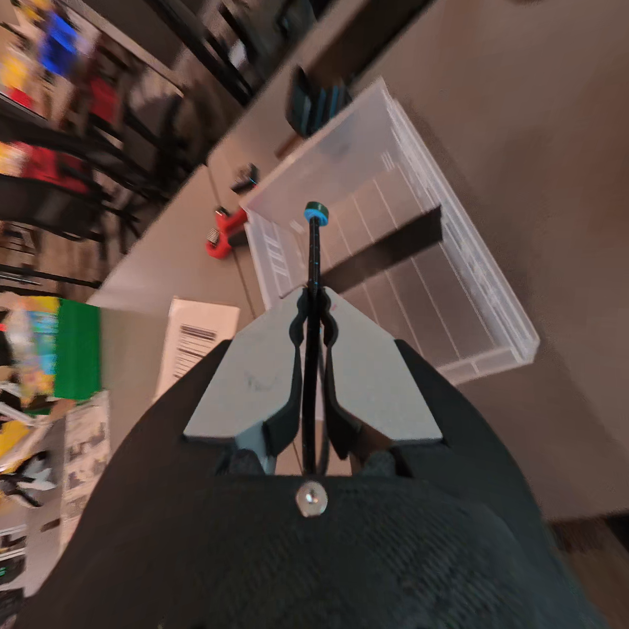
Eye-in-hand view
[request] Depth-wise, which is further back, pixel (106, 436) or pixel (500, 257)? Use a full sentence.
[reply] In terms of distance to the camera, between pixel (106, 436) and pixel (500, 257) the larger belongs to pixel (106, 436).
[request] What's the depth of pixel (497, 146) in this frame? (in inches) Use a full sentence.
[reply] In this image, the depth of pixel (497, 146) is roughly 11.6 inches.
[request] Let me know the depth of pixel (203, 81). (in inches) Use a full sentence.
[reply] From the lens, pixel (203, 81) is about 84.4 inches away.
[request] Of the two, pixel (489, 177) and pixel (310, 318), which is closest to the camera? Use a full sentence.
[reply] Checking pixel (489, 177) against pixel (310, 318), the one with less depth is pixel (310, 318).
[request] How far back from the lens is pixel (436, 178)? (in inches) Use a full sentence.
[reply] Measured from the camera, pixel (436, 178) is 9.4 inches away.
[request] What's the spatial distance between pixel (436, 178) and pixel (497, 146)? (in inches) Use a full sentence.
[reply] From pixel (436, 178) to pixel (497, 146) it is 4.9 inches.
